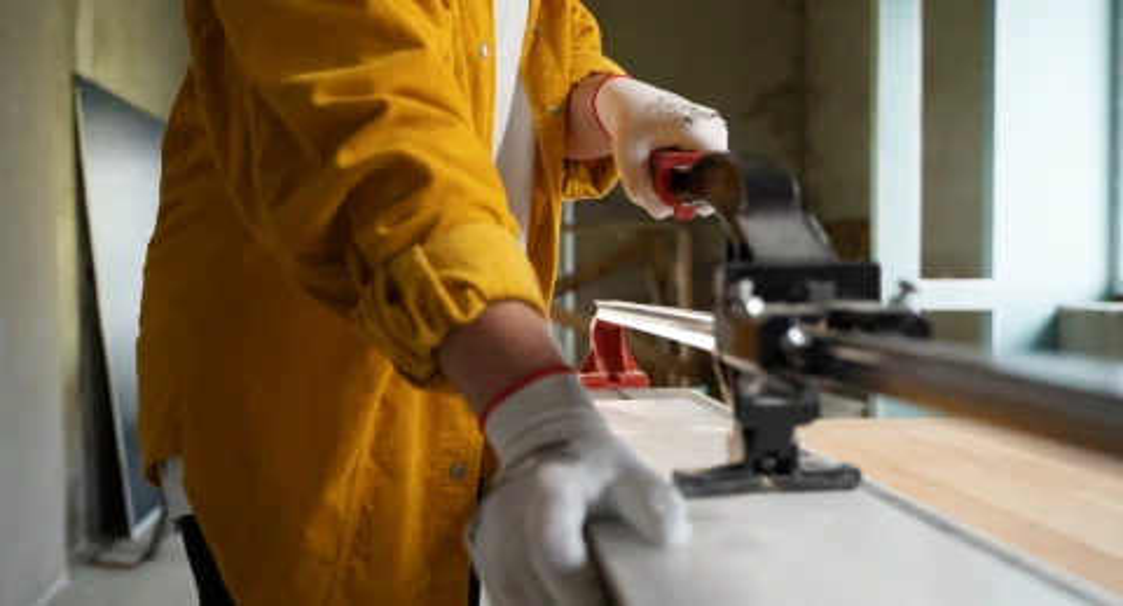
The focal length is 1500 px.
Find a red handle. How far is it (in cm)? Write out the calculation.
Location: (667, 176)
Opposite edges: (667, 150), (677, 218)
Apparent span = √((677 − 667)² + (218 − 150)²) = 69 px
Physical span ≈ 5.8 cm
Distance = focal length × physical span ÷ apparent span = 1500 × 5.8 ÷ 69 = 126.1 cm
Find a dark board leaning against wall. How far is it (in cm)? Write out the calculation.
Location: (122, 258)
Opposite edges: (108, 94), (136, 534)
Apparent span = √((136 − 108)² + (534 − 94)²) = 441 px
Physical span ≈ 93.5 cm
Distance = focal length × physical span ÷ apparent span = 1500 × 93.5 ÷ 441 = 318.0 cm
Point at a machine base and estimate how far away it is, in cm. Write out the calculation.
Location: (766, 480)
Opposite edges: (674, 483), (859, 476)
Apparent span = √((859 − 674)² + (483 − 476)²) = 185 px
Physical span ≈ 13.9 cm
Distance = focal length × physical span ÷ apparent span = 1500 × 13.9 ÷ 185 = 112.7 cm
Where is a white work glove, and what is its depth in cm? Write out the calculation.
Location: (653, 132)
Opposite edges: (604, 83), (712, 211)
Apparent span = √((712 − 604)² + (211 − 83)²) = 167 px
Physical span ≈ 15.0 cm
Distance = focal length × physical span ÷ apparent span = 1500 × 15.0 ÷ 167 = 134.7 cm
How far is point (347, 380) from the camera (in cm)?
116.4
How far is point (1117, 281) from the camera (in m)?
2.76
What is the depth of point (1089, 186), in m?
2.78
